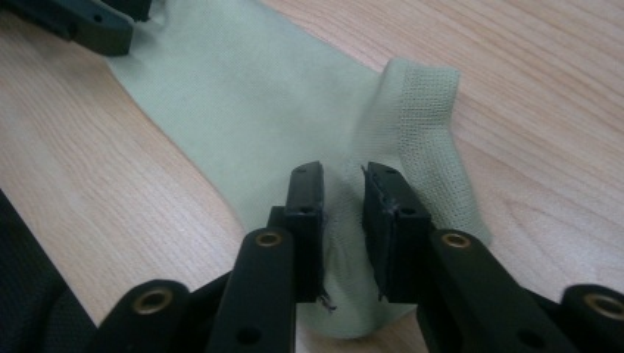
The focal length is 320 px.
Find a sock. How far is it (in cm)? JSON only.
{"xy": [243, 94], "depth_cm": 11.8}
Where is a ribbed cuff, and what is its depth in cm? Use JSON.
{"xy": [427, 125], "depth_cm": 9.6}
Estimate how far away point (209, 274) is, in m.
0.113
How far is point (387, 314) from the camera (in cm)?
8.5
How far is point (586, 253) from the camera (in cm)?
10.1
